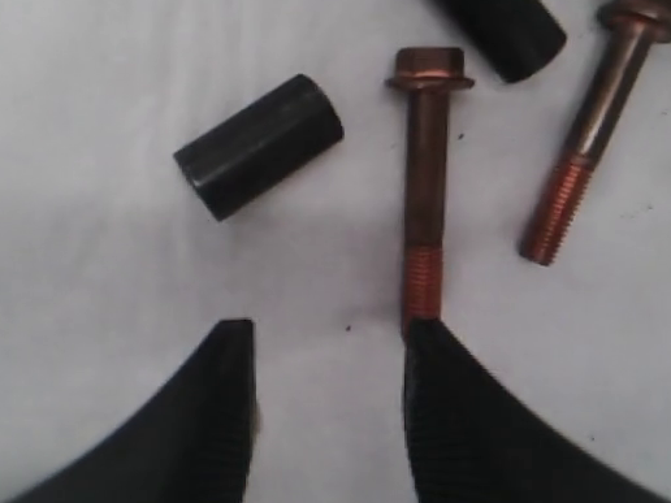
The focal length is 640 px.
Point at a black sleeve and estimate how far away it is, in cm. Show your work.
Location: (260, 146)
Edge pixels: (194, 189), (328, 100)
Apparent size = sqrt((328 - 194)**2 + (189 - 100)**2) = 161 px
True size ~ 3.5 cm
Distance = focal length * true size / apparent size = 640 * 3.5 / 161 = 13.9 cm
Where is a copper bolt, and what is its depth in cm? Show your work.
Location: (425, 187)
Edge pixels: (429, 48), (442, 289)
Apparent size = sqrt((442 - 429)**2 + (289 - 48)**2) = 241 px
True size ~ 5.9 cm
Distance = focal length * true size / apparent size = 640 * 5.9 / 241 = 15.7 cm
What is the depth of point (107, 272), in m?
0.144
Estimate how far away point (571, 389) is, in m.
0.179
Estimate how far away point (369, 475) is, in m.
0.165
